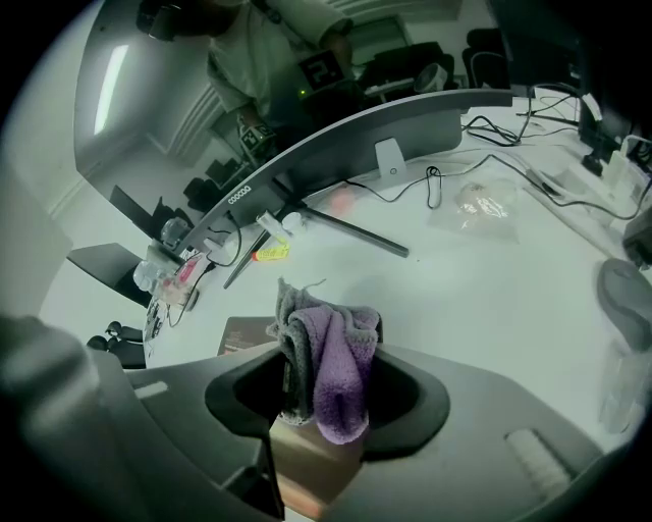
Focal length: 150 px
Estimate how far from the lens the small white logo at x=237, y=195 is. Give it in millimeters. A rough figure will do. Number only. 169
the spot at pixel x=230, y=259 further from lens than the bunched purple-grey cloth at x=332, y=363
(Y/N) Y
Assess if the spot at pixel x=262, y=233 is at a larger distance from the camera than the spot at pixel x=427, y=259. (Y/N) Y
